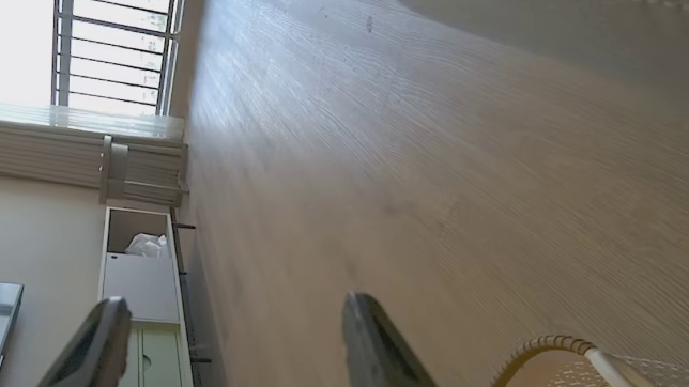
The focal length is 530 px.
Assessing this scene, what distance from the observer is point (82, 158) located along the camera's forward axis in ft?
10.423

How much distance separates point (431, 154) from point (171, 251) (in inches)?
68.49

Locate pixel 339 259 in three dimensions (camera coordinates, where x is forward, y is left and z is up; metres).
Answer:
(1.130, 0.011, -0.139)

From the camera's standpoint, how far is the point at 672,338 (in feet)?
1.695

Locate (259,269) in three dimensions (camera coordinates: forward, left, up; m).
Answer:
(1.620, 0.259, -0.238)

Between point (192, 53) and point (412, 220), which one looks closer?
point (412, 220)

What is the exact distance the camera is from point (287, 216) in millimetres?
1447

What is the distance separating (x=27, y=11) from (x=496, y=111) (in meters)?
3.200

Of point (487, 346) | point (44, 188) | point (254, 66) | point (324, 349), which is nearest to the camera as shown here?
point (487, 346)

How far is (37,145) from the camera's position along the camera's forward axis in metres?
3.046

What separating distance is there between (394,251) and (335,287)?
244 mm

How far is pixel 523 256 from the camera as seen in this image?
26.90 inches

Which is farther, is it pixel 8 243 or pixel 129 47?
pixel 129 47

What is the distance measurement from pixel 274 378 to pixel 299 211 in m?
0.459

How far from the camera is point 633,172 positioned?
1.885ft

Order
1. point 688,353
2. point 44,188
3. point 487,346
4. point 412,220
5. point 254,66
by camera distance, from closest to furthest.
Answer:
point 688,353 < point 487,346 < point 412,220 < point 254,66 < point 44,188

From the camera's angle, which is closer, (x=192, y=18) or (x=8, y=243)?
(x=8, y=243)

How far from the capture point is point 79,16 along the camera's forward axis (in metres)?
3.074

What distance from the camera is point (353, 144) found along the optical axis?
3.674 ft

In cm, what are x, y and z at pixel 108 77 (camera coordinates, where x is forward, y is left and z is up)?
(328.1, 152.1, 76.6)

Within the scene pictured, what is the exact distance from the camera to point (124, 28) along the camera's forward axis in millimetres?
3201

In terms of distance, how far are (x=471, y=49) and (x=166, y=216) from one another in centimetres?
207.1

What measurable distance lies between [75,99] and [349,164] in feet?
9.247
